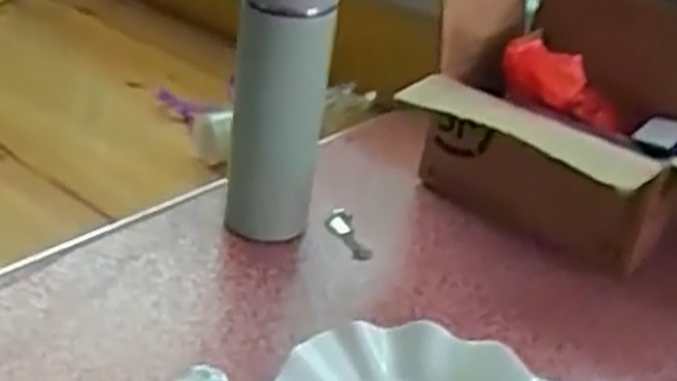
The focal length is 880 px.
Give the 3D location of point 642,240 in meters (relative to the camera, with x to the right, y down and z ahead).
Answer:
(0.220, 0.036, 0.659)

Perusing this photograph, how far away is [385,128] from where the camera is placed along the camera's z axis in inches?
32.51

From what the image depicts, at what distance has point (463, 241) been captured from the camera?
71.7 cm

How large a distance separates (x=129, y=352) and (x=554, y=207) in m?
0.331

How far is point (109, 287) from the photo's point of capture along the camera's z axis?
590mm

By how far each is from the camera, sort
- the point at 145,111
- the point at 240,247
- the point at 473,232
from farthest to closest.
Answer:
1. the point at 145,111
2. the point at 473,232
3. the point at 240,247

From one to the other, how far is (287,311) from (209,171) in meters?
0.243

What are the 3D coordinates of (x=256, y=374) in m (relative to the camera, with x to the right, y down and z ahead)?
(-0.051, 0.114, 0.543)

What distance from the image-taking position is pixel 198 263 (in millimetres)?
632

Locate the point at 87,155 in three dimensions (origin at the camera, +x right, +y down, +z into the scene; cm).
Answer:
(-23.4, -3.2, 80.9)

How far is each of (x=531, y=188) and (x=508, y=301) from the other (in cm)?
9.2

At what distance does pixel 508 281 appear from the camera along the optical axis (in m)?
0.669

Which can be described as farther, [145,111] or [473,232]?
[145,111]

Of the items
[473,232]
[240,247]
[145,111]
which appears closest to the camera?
[240,247]

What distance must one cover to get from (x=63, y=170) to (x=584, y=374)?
0.494 m

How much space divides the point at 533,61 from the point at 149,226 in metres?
0.312

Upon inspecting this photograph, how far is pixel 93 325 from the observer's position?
1.835 feet

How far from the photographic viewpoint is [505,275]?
676mm

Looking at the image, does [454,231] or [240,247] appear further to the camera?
[454,231]

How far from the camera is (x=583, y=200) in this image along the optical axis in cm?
65.3

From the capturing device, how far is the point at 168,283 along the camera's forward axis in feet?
1.983

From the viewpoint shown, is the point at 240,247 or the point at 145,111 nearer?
the point at 240,247

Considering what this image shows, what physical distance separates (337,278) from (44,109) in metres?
0.395
